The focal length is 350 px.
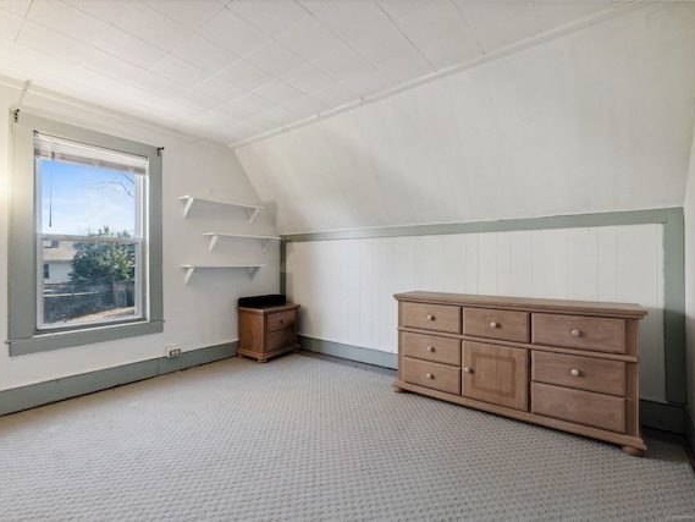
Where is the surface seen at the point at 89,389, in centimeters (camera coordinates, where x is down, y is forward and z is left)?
(108, 293, 217)

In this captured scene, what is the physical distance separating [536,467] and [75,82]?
389cm

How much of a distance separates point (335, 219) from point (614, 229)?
252 cm

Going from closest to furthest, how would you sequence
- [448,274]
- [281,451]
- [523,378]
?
[281,451] < [523,378] < [448,274]

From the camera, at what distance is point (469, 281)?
3236 mm

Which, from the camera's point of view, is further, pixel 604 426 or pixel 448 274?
pixel 448 274

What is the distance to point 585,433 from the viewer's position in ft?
7.27

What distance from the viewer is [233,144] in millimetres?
3902

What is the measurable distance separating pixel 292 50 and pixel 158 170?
79.5 inches

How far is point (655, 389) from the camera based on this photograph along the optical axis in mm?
2473

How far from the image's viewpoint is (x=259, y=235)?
4385 mm

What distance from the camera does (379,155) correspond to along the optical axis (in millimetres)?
3101

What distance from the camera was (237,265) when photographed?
12.9ft

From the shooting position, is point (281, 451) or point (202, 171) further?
point (202, 171)

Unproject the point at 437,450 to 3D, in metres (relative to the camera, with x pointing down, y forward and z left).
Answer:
(1.12, 2.11, -0.53)

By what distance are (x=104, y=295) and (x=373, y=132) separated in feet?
9.08

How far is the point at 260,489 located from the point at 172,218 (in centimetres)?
271

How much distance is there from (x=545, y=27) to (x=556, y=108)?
0.54 m

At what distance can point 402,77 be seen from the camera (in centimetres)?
240

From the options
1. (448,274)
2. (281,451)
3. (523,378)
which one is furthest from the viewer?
(448,274)

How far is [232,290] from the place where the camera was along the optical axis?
4102mm

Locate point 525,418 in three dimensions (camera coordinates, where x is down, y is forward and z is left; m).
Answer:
(1.06, 2.42, -1.20)

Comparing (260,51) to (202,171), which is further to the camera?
(202,171)
